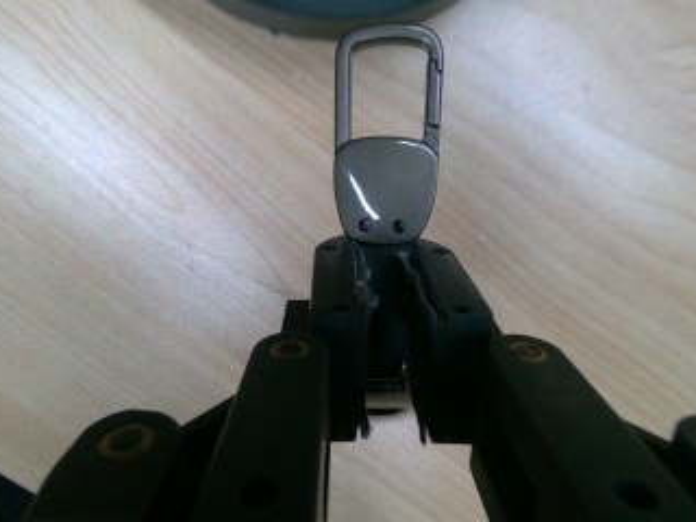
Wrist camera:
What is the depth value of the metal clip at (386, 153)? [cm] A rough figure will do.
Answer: I'd estimate 10 centimetres.
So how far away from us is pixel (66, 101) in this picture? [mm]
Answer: Looks like 156 millimetres.
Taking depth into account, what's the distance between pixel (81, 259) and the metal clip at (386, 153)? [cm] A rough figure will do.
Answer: My estimate is 13 centimetres.
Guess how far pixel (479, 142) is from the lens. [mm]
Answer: Maybe 167 millimetres.
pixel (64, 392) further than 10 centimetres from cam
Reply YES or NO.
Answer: YES.
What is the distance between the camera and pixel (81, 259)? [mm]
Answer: Looks like 169 millimetres.
